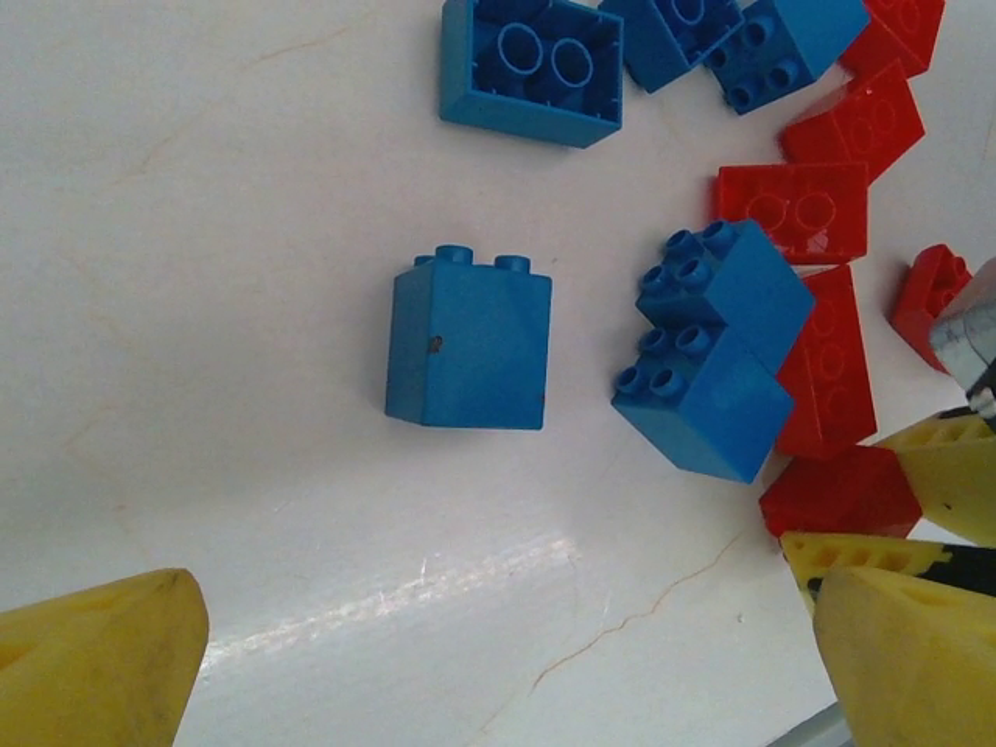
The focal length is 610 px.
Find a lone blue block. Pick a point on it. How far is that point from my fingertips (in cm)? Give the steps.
Where the fingertips would meet: at (509, 600), depth ≈ 9.4 cm
Lone blue block: at (467, 346), depth ≈ 14.2 cm
Forward = object depth - fingertip depth = 14.2 - 9.4 = 4.8 cm
Right of the fingertips ≈ -0.9 cm
Down from the fingertips ≈ -4.1 cm
Straight-line distance = sqrt(forward^2 + right^2 + down^2) = sqrt(4.8^2 + (-0.9)^2 + (-4.1)^2) = 6.4 cm
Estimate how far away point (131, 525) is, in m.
0.139
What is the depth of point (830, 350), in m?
0.217
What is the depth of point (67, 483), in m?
0.134
